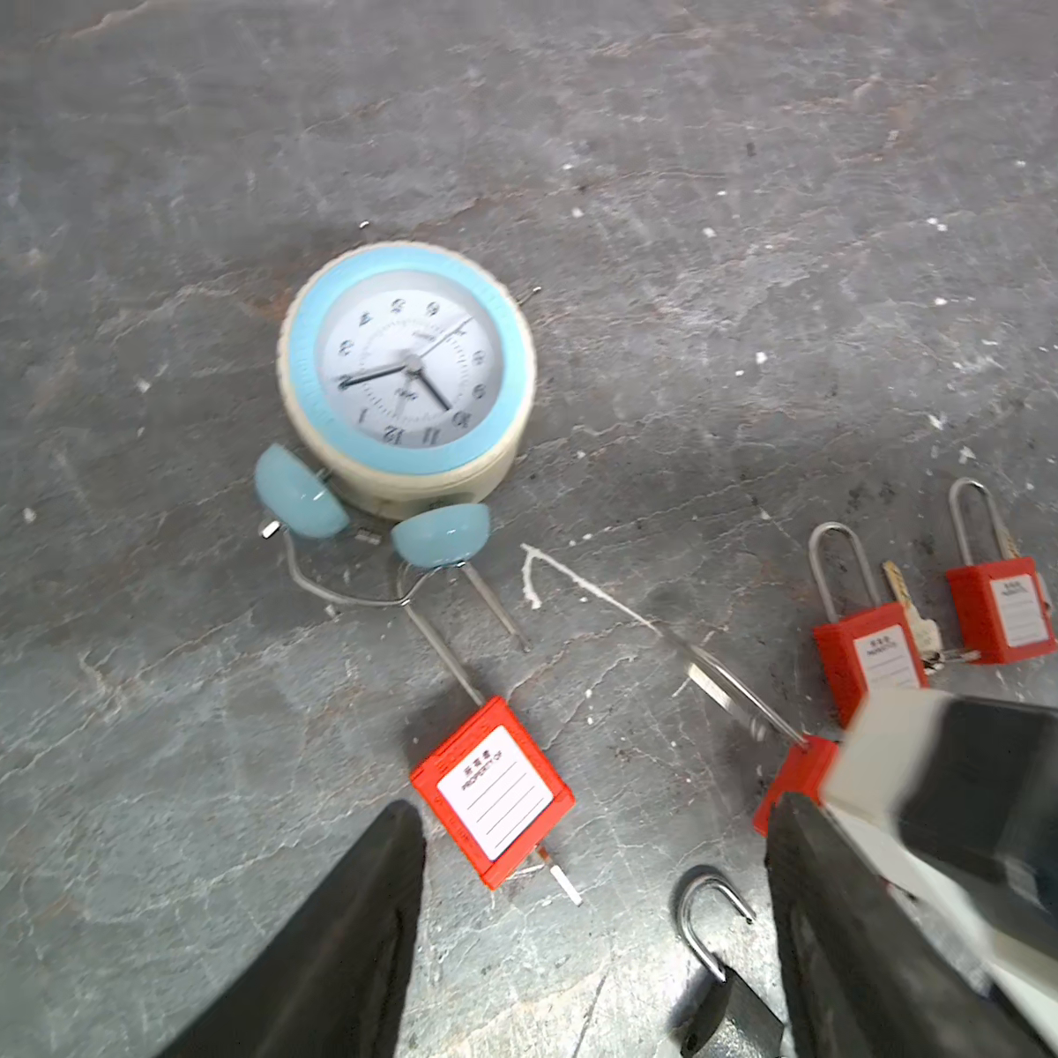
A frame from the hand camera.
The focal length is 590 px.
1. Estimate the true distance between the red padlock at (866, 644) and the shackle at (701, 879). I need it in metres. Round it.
approximately 0.11m
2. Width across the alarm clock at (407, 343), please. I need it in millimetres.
approximately 80mm
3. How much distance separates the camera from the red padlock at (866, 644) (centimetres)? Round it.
approximately 26cm
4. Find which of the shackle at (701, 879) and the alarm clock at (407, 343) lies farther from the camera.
the shackle
